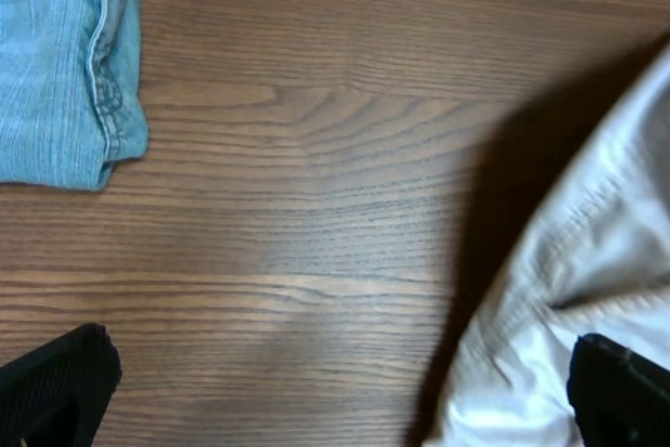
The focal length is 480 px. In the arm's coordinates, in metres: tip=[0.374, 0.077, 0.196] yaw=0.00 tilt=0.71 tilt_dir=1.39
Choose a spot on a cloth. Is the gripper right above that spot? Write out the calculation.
Cloth: at (3, 25)
Where the gripper would land: (289, 315)
Gap right in the image ~ -0.169 m
Gap up in the image ~ 0.157 m
Image right, in the arm's axes = (cos(yaw), sin(yaw)) = (cos(0.00), sin(0.00)) = (1.000, 0.000)
Image up, in the arm's axes = (-sin(yaw), cos(yaw)) = (0.000, 1.000)
Move = gap right * image right + gap up * image up = -0.169 * (1.000, 0.000) + 0.157 * (0.000, 1.000) = (-0.169, 0.157) m
Goal = tip + move = (0.374, 0.077) + (-0.169, 0.157) = (0.205, 0.234) m
Length of the move = sqrt((-0.169)**2 + 0.157**2) = 0.231 m
Lined up (within 0.02 m)? 0.231 >= 0.02, so no
